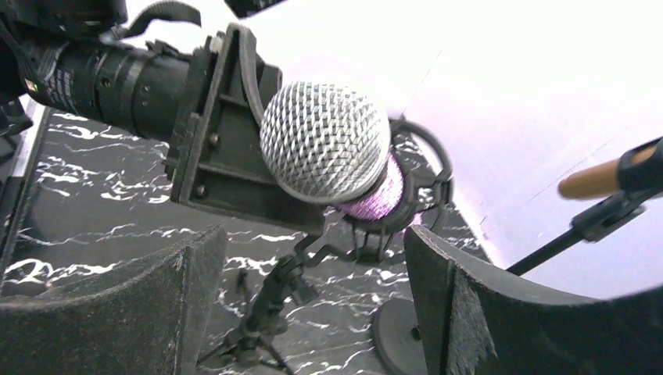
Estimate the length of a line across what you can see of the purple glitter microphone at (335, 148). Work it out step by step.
Physical size ≈ 4.7 cm
Edges: (317, 203), (355, 90)
Size in pixels = sqrt((355 - 317)^2 + (203 - 90)^2) = 119 px
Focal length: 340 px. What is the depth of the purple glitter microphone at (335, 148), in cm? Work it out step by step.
Distance from the camera = focal length * physical size / size in pixels = 340 * 4.7 / 119 = 13.4 cm
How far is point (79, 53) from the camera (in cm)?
20.0
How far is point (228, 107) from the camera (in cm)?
18.7
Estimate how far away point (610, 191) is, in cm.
29.2
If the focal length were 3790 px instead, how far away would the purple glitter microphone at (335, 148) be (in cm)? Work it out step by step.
Distance from the camera = focal length * physical size / size in pixels = 3790 * 4.7 / 119 = 149.7 cm
